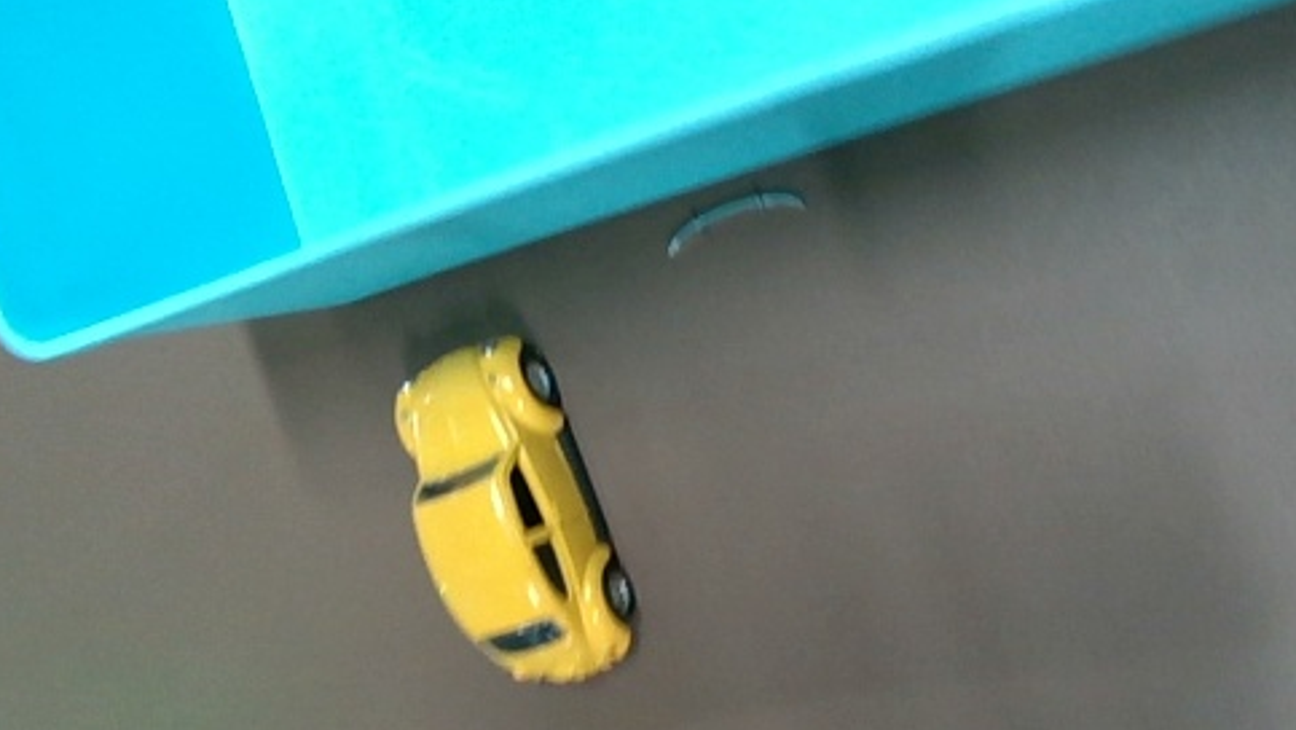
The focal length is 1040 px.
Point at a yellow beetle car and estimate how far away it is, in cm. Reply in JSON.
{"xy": [532, 583], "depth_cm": 29.9}
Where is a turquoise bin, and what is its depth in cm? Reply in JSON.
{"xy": [245, 79], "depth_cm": 32.5}
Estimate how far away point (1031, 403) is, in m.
0.281
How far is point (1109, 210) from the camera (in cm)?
26.5
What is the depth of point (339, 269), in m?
0.250
